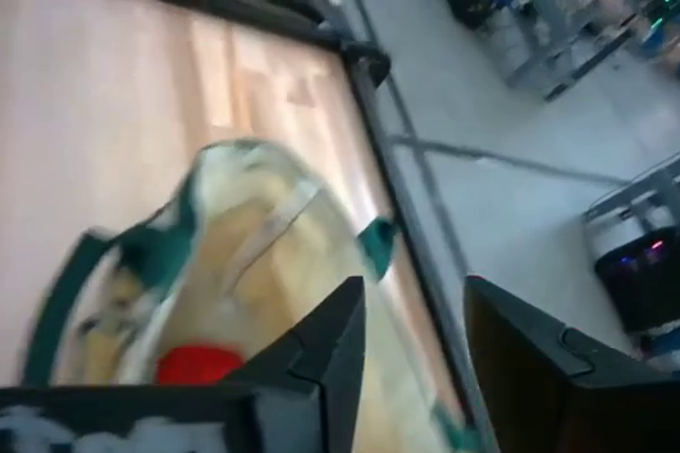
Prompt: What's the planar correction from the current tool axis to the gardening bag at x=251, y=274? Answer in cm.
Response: The in-plane displacement from the gripper axis to the gardening bag at x=251, y=274 amounts to 9.6 cm to the left and 6.7 cm down.

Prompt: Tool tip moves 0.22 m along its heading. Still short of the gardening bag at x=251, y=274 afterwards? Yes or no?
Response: No

